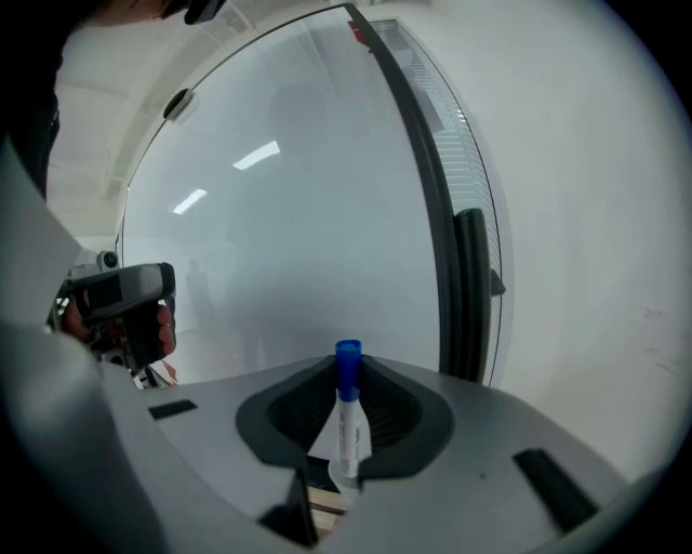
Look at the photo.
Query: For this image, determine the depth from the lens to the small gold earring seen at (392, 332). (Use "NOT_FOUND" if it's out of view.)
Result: NOT_FOUND
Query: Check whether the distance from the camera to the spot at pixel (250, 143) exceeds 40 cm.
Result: no
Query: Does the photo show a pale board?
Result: yes
